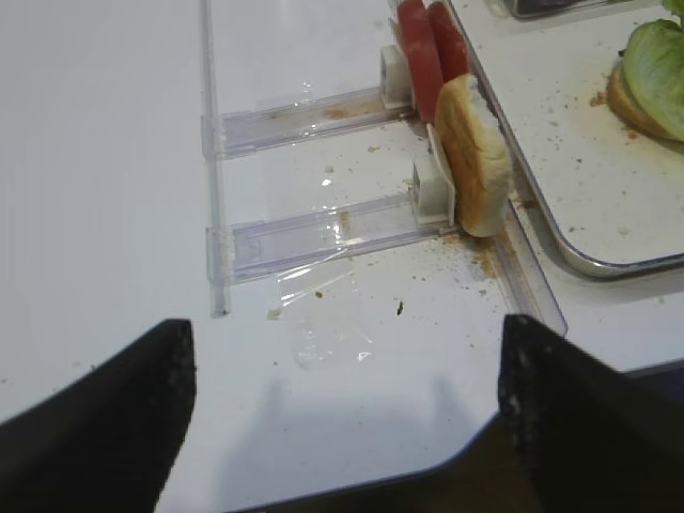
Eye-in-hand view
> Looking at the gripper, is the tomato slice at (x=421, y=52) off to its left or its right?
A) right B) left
A
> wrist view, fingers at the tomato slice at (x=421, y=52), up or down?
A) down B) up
B
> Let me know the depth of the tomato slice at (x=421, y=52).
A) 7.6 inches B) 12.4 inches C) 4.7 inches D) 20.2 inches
B
